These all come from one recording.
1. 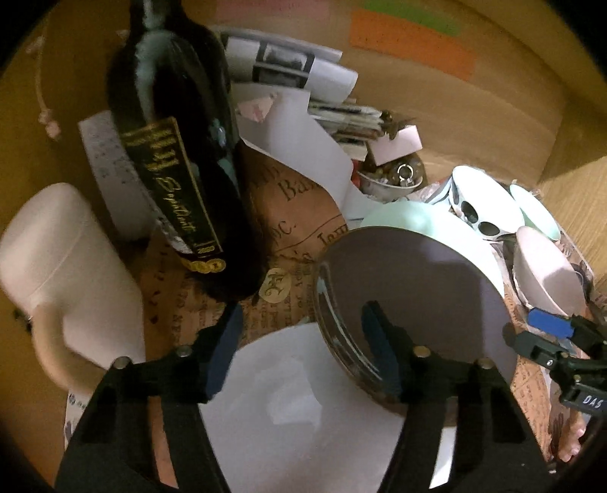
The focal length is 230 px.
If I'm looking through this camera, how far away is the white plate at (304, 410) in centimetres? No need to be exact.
about 13 cm

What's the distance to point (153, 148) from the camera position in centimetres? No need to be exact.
about 9 cm

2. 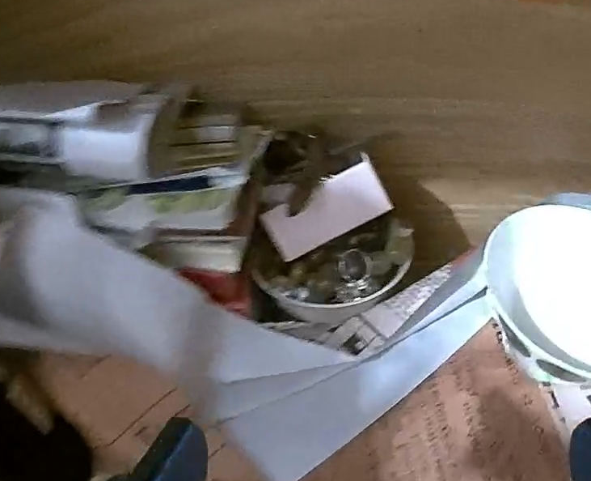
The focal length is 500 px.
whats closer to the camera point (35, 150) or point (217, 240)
point (35, 150)

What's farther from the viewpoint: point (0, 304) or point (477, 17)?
point (477, 17)

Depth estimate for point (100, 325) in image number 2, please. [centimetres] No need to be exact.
about 23 cm

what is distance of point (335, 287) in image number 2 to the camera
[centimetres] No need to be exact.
about 29 cm

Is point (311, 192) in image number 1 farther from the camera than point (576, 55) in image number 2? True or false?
false

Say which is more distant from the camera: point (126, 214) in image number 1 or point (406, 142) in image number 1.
point (406, 142) in image number 1

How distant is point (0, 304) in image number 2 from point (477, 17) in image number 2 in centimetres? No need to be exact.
about 31 cm

